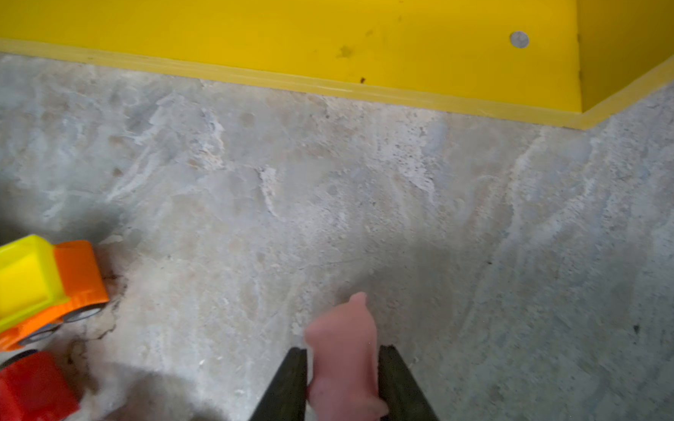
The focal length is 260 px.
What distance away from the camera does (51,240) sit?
0.121 metres

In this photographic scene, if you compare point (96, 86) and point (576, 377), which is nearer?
point (576, 377)

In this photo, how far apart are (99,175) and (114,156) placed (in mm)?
11

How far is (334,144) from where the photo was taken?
13.0cm

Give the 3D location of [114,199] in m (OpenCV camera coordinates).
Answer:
(-0.108, -0.005, 0.124)

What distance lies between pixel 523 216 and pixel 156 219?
0.178 metres

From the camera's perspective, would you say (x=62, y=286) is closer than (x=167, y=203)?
Yes

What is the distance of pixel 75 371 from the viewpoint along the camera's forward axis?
0.111m

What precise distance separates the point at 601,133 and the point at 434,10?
10.5 cm

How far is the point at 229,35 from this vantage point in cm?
13.1

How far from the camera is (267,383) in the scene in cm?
11.0

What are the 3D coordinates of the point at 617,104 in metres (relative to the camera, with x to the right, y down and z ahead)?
(0.125, -0.044, 0.114)

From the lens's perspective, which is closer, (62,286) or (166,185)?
(62,286)

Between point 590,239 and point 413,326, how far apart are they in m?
0.096

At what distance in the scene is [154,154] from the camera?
128 millimetres

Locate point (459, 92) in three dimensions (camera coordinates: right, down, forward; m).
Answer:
(0.060, -0.054, 0.125)

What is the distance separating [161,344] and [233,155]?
0.087 m

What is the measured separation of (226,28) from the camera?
0.132 metres

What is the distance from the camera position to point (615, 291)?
11.9 centimetres

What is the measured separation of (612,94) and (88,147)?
0.244 m

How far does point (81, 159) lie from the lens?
0.127 meters
